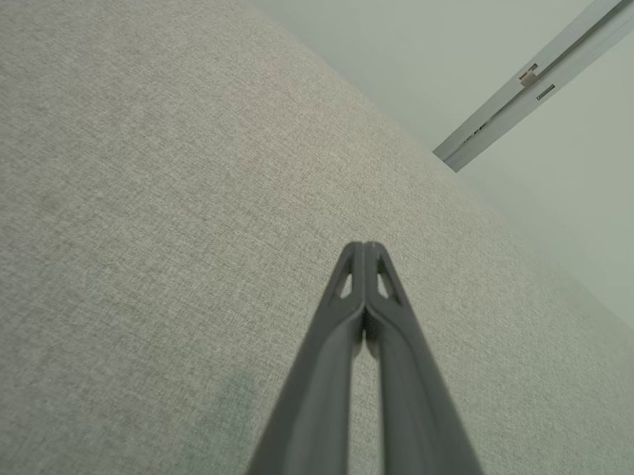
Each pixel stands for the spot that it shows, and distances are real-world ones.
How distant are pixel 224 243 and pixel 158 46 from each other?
156 millimetres

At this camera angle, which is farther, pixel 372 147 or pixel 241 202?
pixel 372 147

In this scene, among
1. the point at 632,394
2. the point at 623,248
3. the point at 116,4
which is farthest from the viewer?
the point at 623,248

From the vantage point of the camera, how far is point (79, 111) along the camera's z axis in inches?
7.20

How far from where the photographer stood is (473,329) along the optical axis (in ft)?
0.82

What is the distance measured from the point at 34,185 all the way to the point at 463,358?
0.829 feet

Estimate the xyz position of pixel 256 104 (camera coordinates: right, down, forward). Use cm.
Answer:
(-4.3, -9.7, 25.9)

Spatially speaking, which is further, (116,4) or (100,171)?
(116,4)

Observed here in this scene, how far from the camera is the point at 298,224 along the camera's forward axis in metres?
0.21

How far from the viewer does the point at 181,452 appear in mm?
134

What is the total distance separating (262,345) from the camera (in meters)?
0.17

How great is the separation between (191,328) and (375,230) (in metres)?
0.14

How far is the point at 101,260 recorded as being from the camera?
15.2cm

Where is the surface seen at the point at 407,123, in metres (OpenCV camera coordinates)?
(0.187, -0.236, 0.704)

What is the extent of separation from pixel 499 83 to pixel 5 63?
0.68m

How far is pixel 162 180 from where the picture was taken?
0.607 feet

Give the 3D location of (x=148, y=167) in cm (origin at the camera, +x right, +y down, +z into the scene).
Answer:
(-8.5, -3.6, 18.5)

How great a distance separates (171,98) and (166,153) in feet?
0.15

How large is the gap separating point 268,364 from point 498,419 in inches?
6.40

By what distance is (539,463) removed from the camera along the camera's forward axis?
0.22 m

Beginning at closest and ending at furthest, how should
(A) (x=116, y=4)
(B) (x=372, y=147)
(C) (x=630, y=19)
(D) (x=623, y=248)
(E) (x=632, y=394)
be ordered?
(A) (x=116, y=4), (B) (x=372, y=147), (E) (x=632, y=394), (C) (x=630, y=19), (D) (x=623, y=248)

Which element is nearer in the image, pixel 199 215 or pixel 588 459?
pixel 199 215

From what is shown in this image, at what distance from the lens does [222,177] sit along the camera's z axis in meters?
0.20
